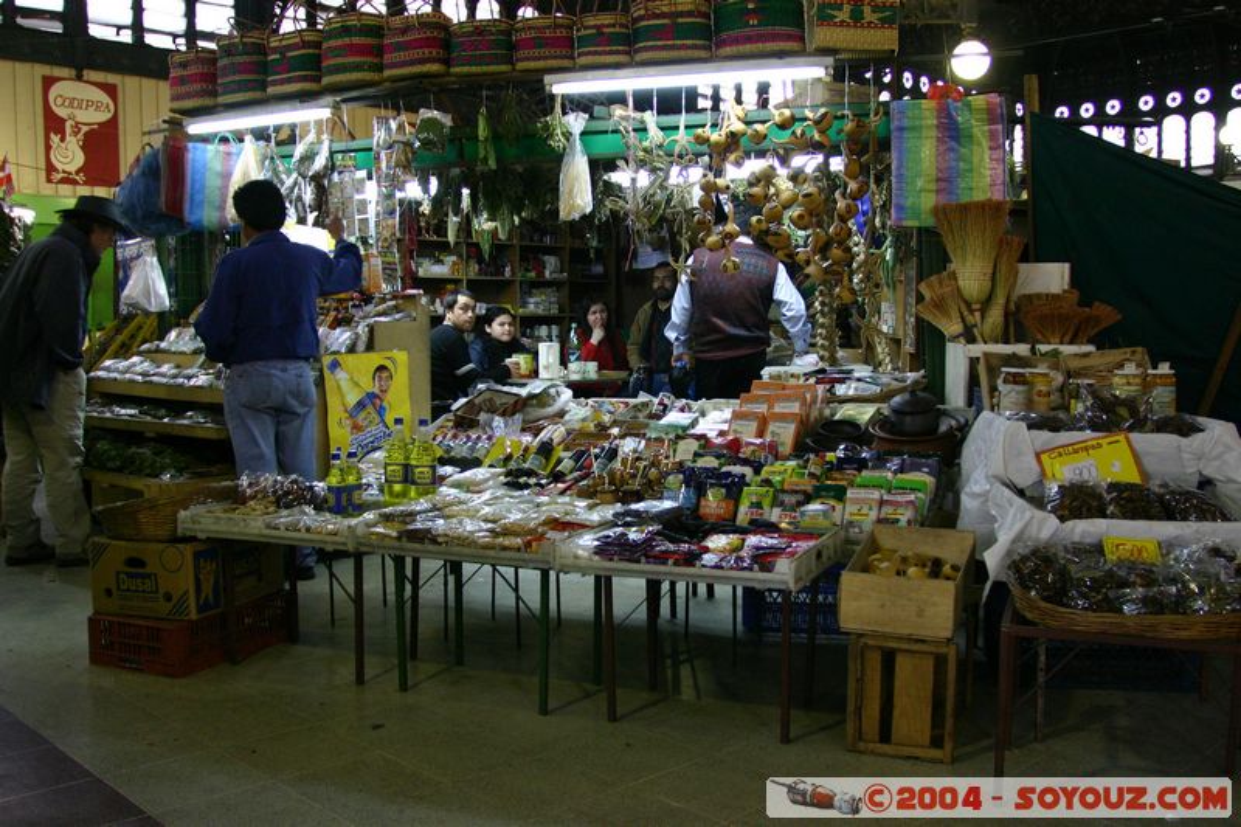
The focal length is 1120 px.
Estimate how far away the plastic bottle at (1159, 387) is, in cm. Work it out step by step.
Endpoints: (1161, 361), (1161, 414)
Actual size ≈ 21.1 cm
Size in the image = 414 − 361 = 53 px
Distance from the camera = focal length × actual size / size in the image = 1120 × 21.1 / 53 = 445.9 cm
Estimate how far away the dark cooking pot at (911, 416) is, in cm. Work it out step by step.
Endpoints: (887, 412), (941, 412)
Actual size ≈ 23.5 cm
Size in the image = 941 − 887 = 54 px
Distance from the camera = focal length × actual size / size in the image = 1120 × 23.5 / 54 = 487.4 cm
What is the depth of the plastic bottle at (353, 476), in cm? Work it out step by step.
Endpoints: (351, 448), (353, 512)
Actual size ≈ 26.1 cm
Size in the image = √((353 − 351)² + (512 − 448)²) = 64 px
Distance from the camera = focal length × actual size / size in the image = 1120 × 26.1 / 64 = 456.8 cm
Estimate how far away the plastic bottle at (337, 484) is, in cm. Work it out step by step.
Endpoints: (336, 447), (336, 513)
Actual size ≈ 26.8 cm
Size in the image = 513 − 447 = 66 px
Distance from the camera = focal length × actual size / size in the image = 1120 × 26.8 / 66 = 454.8 cm
